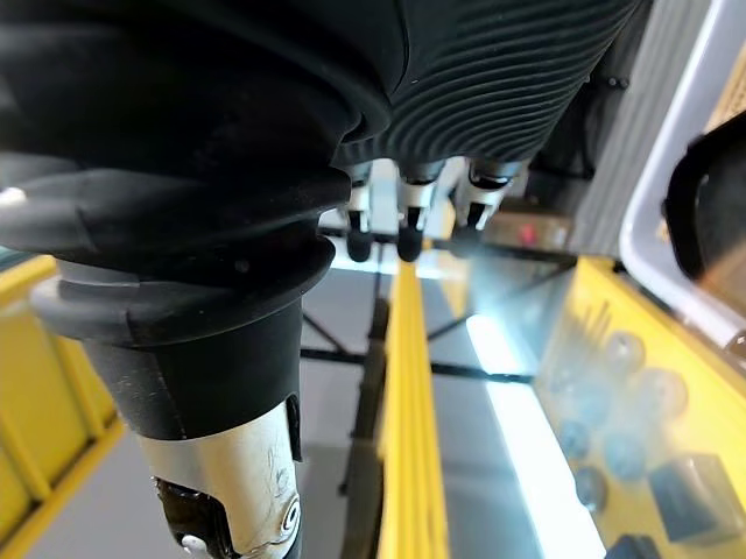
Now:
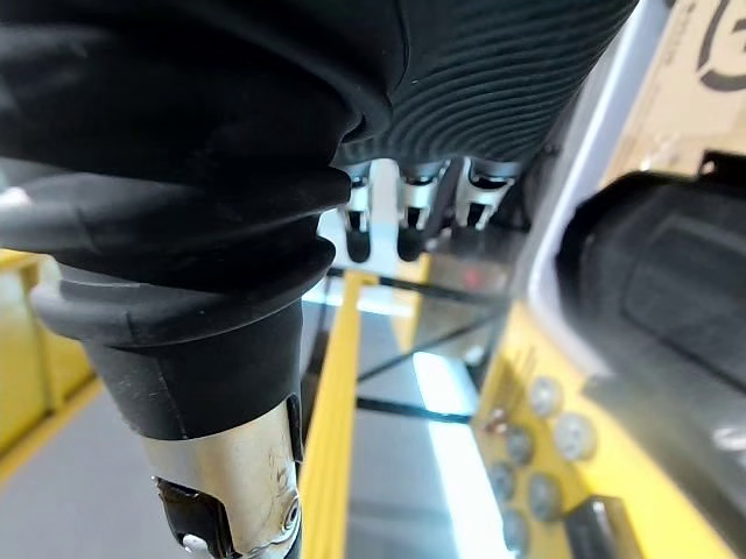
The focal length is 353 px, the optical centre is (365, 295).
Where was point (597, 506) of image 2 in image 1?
[688, 462]
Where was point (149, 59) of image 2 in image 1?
on the gripper
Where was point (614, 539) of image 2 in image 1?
[709, 495]
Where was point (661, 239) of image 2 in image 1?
out of view
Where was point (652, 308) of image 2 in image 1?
out of view
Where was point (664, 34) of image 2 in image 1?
out of view
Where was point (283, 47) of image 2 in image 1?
on the gripper
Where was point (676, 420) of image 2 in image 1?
out of view
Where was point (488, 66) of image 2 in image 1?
on the gripper
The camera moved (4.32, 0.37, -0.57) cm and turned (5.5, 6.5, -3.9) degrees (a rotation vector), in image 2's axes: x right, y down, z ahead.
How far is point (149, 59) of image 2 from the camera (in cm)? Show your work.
Same point in image 1: it moves with the camera, so can't triangulate
Estimated depth ≈ 3.5 cm
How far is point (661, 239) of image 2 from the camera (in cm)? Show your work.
Same point in image 1: out of view, so can't triangulate
Estimated depth ≈ 22.3 cm
